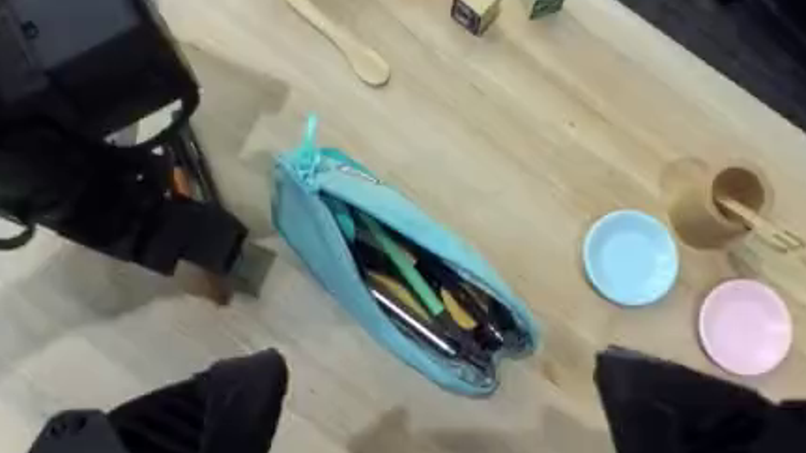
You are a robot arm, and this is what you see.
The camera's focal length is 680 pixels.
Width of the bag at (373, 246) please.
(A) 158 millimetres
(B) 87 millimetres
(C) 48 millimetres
(B)
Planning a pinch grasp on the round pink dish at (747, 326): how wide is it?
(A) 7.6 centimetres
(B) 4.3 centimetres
(A)
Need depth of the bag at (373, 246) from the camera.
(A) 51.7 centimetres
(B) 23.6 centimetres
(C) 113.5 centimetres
(A)
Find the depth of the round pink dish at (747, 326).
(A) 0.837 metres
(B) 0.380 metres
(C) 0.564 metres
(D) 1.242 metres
(C)
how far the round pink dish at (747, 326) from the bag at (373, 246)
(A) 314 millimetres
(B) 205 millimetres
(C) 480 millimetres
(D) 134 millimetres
(A)
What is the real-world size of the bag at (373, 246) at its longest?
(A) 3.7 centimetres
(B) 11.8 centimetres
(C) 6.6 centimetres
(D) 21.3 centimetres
(D)
